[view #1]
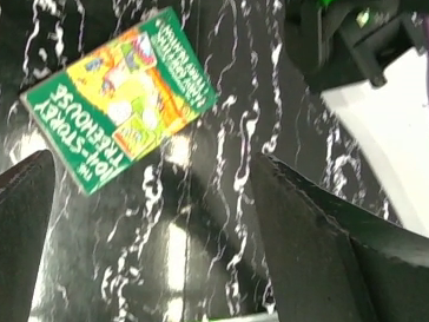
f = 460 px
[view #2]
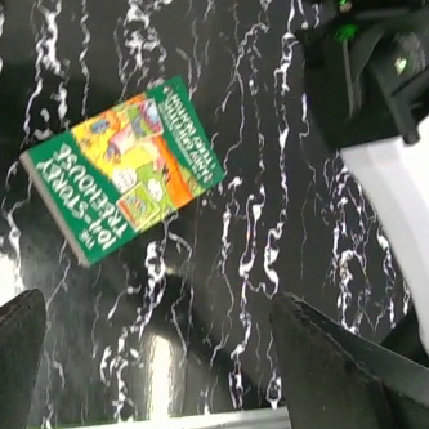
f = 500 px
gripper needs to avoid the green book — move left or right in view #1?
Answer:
right
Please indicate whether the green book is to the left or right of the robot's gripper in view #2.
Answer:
left
